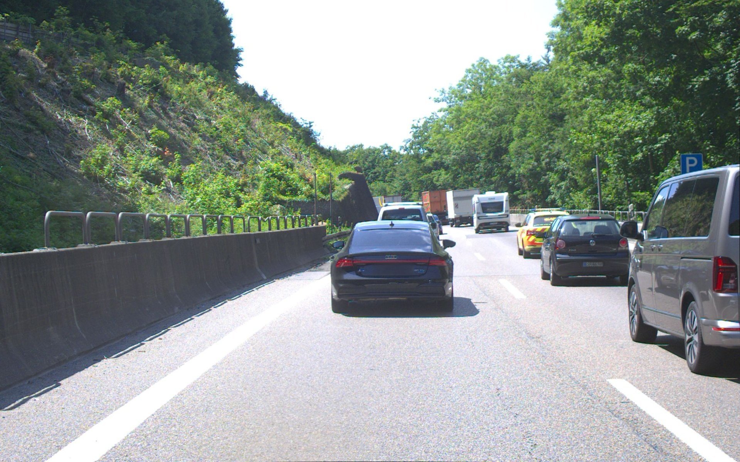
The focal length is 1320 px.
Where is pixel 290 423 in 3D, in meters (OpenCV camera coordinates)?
(-0.56, 1.42, 9.59)

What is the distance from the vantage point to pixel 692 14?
4424 cm

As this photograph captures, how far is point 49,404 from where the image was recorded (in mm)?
10527

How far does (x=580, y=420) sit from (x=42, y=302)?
559 cm

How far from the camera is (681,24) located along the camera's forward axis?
47330mm

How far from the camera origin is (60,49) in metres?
66.4

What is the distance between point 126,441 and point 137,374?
3.80m

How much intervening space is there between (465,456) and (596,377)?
4268 mm

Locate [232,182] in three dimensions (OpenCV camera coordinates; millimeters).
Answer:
(-6356, -2052, 62003)

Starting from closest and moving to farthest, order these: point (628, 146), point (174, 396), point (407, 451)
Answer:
1. point (407, 451)
2. point (174, 396)
3. point (628, 146)

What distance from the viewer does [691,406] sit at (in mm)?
10482

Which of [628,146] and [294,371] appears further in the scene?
[628,146]

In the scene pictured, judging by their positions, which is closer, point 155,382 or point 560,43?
point 155,382

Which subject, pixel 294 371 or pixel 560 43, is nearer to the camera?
pixel 294 371

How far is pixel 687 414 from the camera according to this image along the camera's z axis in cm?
1006

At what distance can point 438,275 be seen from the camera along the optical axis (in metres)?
19.2

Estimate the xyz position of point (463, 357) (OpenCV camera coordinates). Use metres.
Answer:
(1.03, 1.40, 14.20)

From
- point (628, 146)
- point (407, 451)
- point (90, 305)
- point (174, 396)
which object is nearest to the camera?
point (407, 451)

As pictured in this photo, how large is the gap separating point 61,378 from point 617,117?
55.2 metres

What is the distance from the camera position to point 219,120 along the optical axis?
242ft

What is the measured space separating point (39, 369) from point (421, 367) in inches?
149

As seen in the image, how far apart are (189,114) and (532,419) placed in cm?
6271

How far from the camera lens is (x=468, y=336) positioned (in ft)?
54.9
